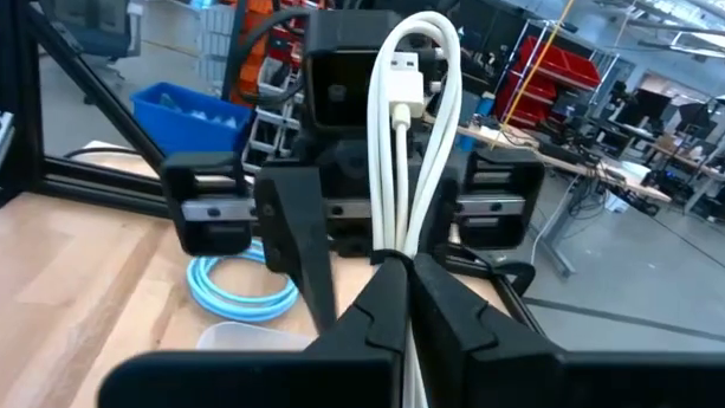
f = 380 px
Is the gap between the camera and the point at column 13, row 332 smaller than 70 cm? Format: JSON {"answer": true}
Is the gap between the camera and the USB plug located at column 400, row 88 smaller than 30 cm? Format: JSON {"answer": true}
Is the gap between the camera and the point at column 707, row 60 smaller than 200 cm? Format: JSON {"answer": false}
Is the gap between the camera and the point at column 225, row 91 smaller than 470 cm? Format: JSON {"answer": true}
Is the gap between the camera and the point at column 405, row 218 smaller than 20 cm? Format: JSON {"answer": true}
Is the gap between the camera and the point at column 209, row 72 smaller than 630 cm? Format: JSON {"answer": true}
